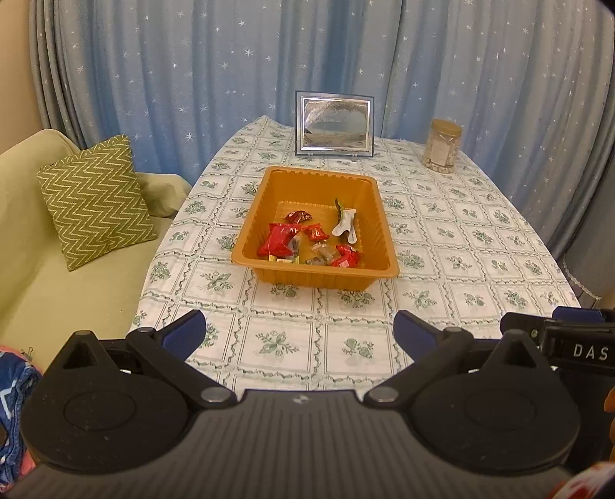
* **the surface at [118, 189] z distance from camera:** 834 millimeters
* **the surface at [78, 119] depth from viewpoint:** 894 millimeters
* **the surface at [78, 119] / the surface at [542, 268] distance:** 1674 millimeters
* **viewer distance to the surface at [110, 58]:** 760 millimeters
